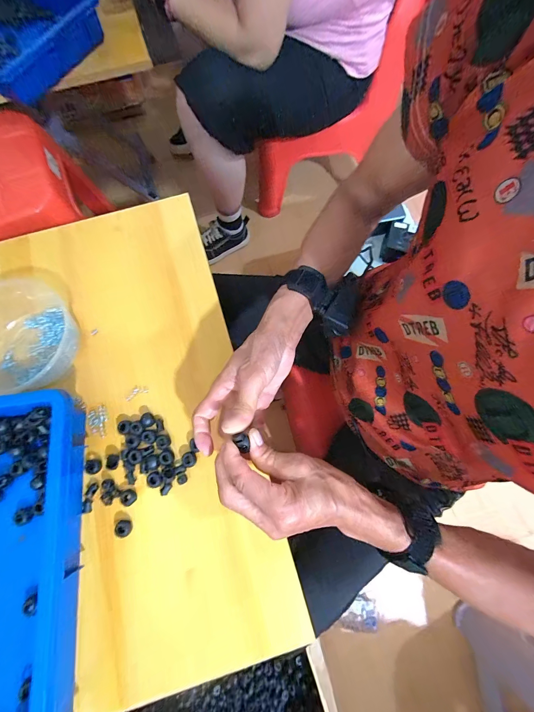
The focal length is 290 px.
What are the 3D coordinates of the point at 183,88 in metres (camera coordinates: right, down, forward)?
(-0.138, -0.439, 0.471)

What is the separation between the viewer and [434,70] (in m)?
0.193

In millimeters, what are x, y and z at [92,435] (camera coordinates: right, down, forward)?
(-206, 94, 339)

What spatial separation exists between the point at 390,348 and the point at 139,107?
1.119 meters

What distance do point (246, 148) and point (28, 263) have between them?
0.471 metres

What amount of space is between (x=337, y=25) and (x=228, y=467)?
74.5cm

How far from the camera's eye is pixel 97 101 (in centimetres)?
82.1

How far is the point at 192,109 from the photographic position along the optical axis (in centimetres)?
48.8

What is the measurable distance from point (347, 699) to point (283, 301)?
89.1 centimetres

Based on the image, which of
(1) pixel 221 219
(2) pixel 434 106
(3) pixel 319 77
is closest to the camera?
(2) pixel 434 106

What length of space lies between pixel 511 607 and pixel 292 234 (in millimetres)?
925

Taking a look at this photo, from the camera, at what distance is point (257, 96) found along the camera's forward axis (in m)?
0.524

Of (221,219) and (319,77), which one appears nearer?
(319,77)

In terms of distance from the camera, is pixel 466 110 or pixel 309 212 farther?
pixel 309 212

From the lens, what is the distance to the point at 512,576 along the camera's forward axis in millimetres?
230

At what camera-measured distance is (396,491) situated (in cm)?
43.6

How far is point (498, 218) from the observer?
0.505ft

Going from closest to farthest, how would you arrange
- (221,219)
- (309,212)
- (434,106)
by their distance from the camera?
(434,106) → (221,219) → (309,212)

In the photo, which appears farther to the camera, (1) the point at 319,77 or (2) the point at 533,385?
(1) the point at 319,77

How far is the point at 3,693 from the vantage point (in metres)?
0.267

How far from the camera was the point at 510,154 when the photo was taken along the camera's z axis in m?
0.147

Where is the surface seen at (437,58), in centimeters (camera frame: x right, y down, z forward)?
(11.3, -19.6, 18.9)

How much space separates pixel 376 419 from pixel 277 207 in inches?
31.60
